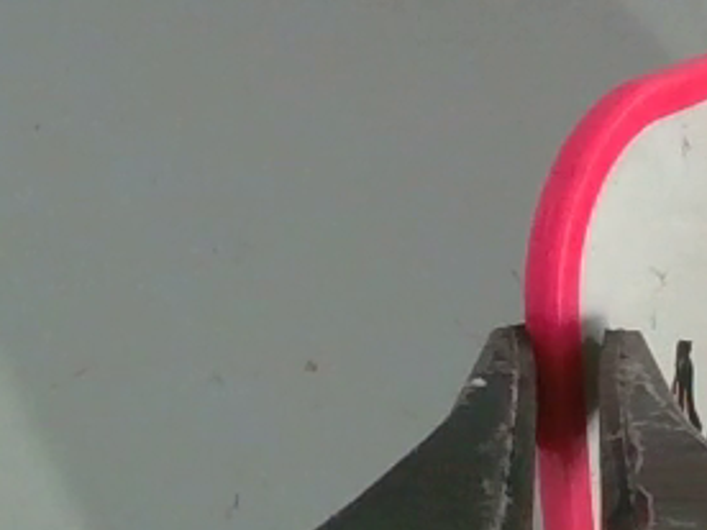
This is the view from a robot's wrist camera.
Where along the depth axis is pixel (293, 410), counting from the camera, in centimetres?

Approximately 38.6 centimetres.

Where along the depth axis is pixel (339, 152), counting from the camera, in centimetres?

Approximately 46.5 centimetres.

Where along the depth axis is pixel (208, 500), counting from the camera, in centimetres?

Approximately 35.7 centimetres.

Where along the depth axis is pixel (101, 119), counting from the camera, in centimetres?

Approximately 43.1 centimetres.

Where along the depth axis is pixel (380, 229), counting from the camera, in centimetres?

Approximately 44.9 centimetres.

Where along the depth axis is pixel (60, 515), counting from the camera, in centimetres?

Approximately 33.9 centimetres.

